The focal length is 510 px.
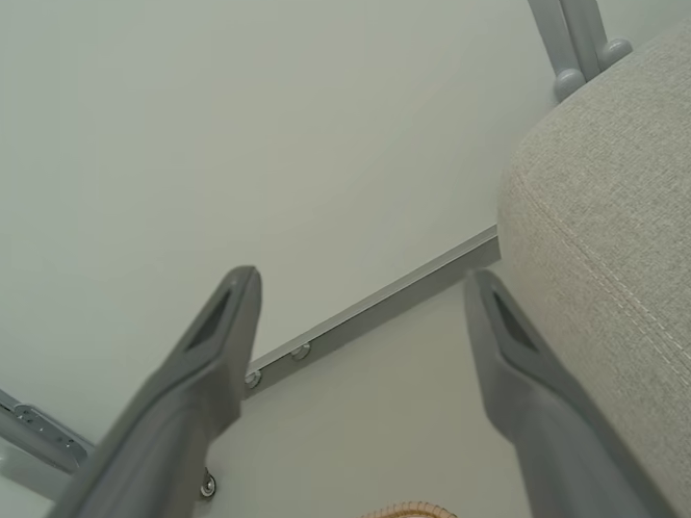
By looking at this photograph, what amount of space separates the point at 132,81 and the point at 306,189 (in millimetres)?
252

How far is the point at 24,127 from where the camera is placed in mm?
601

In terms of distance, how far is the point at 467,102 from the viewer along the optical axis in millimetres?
653

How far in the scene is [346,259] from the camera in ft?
2.50

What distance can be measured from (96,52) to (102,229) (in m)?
0.23

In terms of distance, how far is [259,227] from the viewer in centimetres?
71.7

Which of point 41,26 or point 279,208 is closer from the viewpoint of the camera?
point 41,26

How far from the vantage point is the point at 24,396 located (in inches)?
32.61

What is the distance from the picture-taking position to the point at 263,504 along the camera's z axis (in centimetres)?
73.4

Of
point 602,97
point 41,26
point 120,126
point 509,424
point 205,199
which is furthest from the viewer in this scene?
point 205,199

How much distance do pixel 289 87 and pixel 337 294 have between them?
32.5cm

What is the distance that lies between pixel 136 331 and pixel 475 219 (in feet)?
1.77

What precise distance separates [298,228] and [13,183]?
0.37 m

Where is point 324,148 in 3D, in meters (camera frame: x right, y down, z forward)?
(-0.028, -0.145, 0.665)

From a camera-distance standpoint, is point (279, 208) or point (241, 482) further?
point (241, 482)

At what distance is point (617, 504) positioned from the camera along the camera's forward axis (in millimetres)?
62

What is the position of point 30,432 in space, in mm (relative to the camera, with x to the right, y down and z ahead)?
(-516, 285, 833)

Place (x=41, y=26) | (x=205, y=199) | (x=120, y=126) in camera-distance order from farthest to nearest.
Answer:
(x=205, y=199) → (x=120, y=126) → (x=41, y=26)

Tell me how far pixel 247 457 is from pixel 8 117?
0.59 meters

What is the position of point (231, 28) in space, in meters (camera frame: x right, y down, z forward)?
(-0.131, -0.265, 0.575)

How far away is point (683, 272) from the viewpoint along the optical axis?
0.24m

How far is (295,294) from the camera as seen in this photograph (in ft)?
2.58

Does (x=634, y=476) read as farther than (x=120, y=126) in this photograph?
No
